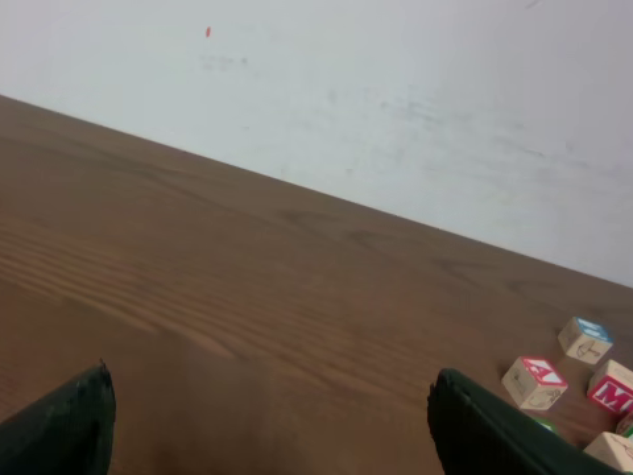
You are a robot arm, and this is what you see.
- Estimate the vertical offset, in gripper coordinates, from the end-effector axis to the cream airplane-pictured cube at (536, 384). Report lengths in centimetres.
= down: 17.7
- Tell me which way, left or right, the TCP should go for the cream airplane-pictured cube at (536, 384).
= right
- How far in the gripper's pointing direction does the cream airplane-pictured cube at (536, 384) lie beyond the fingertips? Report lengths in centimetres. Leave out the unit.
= 17.8
